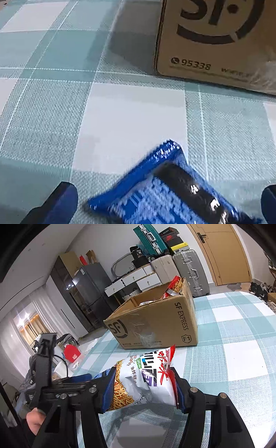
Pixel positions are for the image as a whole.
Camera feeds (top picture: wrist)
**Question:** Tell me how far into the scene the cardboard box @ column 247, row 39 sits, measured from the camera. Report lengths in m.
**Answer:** 0.160 meters or so.

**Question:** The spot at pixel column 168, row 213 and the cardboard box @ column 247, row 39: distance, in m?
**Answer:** About 0.145 meters, straight-line.

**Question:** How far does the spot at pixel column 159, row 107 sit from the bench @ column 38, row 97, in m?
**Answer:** approx 0.114 meters

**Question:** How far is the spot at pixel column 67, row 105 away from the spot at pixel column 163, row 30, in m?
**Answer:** 0.103 meters

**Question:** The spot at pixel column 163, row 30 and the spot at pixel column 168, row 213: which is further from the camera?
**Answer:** the spot at pixel column 163, row 30

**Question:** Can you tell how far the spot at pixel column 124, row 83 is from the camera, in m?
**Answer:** The spot at pixel column 124, row 83 sits about 0.208 meters away.

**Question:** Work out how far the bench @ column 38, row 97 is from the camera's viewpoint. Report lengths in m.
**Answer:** Roughly 0.193 meters.

